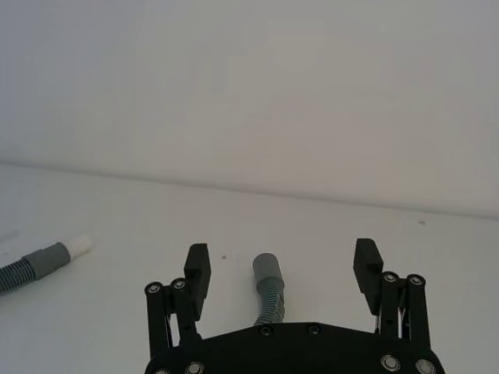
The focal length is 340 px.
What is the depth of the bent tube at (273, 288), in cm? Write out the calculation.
Physical span ≈ 2.6 cm
Opposite edges: (256, 289), (283, 288)
Span in pixels = √((283 − 256)² + (289 − 288)²) = 27 px
Distance from the camera = focal length × physical span / span in pixels = 340 × 2.6 / 27 = 32.7 cm
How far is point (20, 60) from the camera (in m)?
0.465
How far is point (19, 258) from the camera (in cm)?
36.7
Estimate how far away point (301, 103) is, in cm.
42.8
